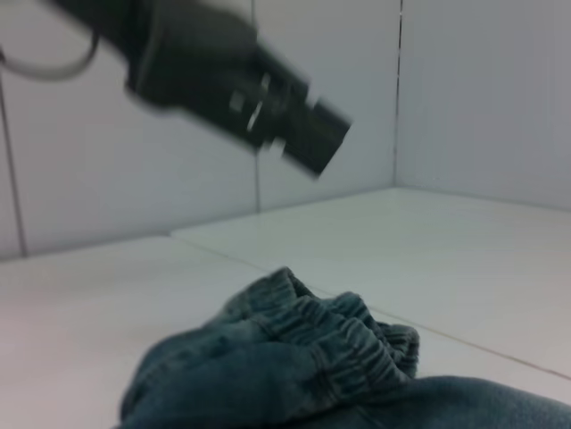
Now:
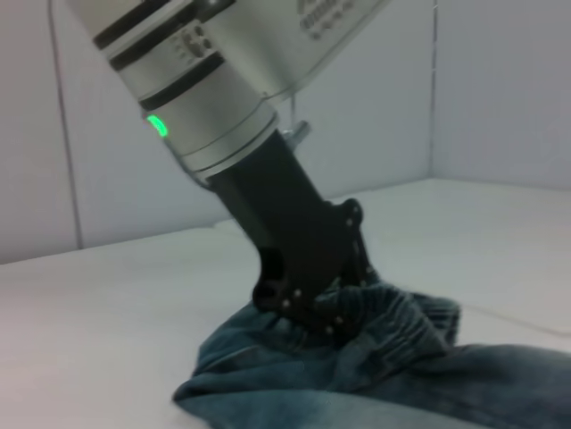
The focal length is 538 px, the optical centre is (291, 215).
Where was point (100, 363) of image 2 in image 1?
[30, 391]
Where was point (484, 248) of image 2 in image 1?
[446, 263]
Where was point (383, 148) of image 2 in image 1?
[347, 156]
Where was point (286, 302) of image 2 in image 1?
moved
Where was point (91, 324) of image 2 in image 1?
[25, 344]
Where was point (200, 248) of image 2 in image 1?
[153, 256]
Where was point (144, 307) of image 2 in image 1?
[86, 324]
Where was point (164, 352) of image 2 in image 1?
[103, 379]
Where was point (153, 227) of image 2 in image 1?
[104, 233]
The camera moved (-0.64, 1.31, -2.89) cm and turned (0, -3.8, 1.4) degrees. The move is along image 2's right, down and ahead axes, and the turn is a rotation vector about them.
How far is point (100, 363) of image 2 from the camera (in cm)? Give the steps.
In image 1: (30, 391)
Lens distortion: small
With the camera's turn undone = (30, 391) rotated by (0, 3.8, -1.4) degrees = (77, 392)
Parallax in y = 392 - 363 = 29 px
Pixels from centre = 392 - 215 = 177 px
Depth = (focal length * move down - pixels from centre * move ahead) / parallax = (538 * 1.31 - 177 * (-2.89)) / 29 = (704.78 - (-511.53)) / 29 = 1216.31 / 29 = 41.9 cm
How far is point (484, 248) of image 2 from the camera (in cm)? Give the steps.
In image 1: (446, 263)
Lens distortion: small
With the camera's turn undone = (446, 263) rotated by (0, 3.8, -1.4) degrees = (487, 260)
Parallax in y = 260 - 248 = 12 px
Pixels from centre = 260 - 215 = 45 px
Depth = (focal length * move down - pixels from centre * move ahead) / parallax = (538 * 1.31 - 45 * (-2.89)) / 12 = (704.78 - (-130.05)) / 12 = 834.83 / 12 = 69.6 cm
